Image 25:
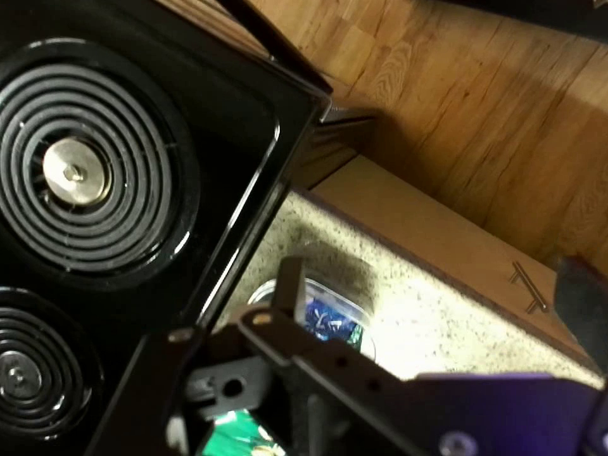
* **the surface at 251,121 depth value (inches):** 16.3
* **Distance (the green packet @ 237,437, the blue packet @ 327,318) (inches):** 5.5
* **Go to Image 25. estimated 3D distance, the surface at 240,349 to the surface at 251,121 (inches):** 12.8
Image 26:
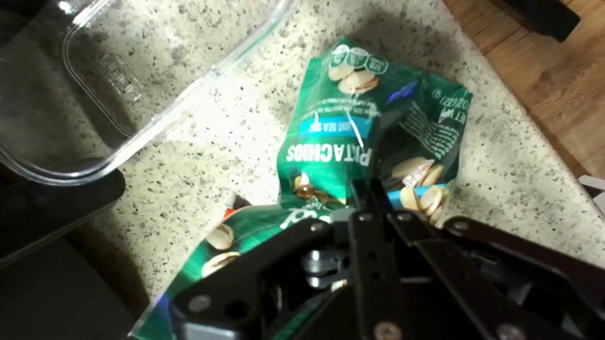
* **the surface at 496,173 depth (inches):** 10.0
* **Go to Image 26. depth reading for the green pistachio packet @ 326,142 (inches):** 6.7
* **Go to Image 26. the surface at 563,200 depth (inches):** 10.0
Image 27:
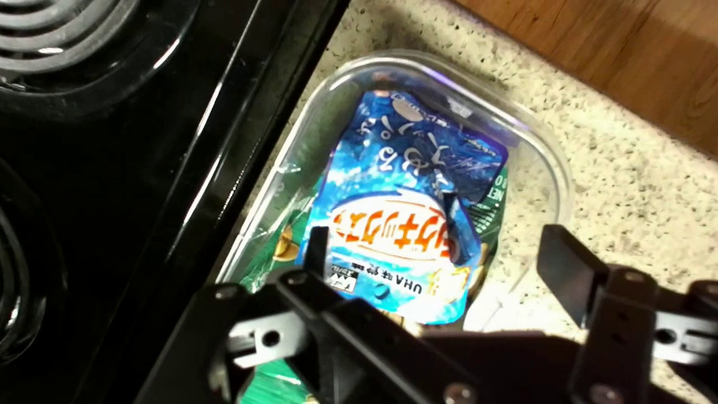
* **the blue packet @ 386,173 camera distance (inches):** 7.1
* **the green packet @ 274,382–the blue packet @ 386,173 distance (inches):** 4.7
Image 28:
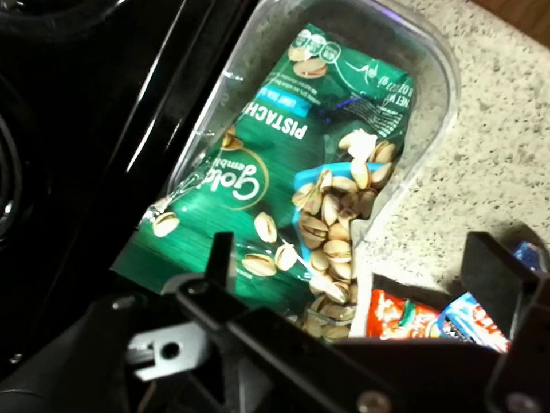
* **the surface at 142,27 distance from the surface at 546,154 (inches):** 11.5
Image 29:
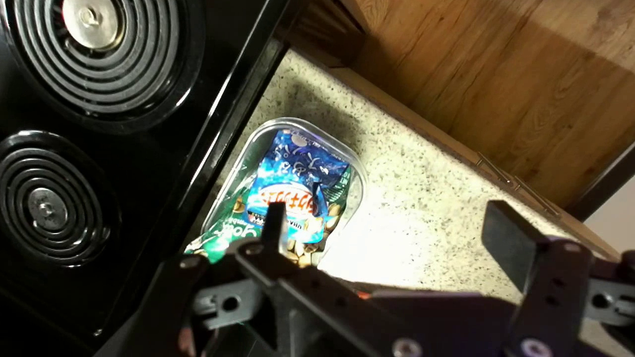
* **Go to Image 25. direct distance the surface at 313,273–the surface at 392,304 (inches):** 3.5
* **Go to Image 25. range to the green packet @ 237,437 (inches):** 17.3
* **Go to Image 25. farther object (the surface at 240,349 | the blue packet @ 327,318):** blue packet @ 327,318
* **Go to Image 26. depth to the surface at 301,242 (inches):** 4.4
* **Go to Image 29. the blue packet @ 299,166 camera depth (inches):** 13.8
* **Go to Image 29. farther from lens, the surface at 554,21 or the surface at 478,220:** surface at 554,21
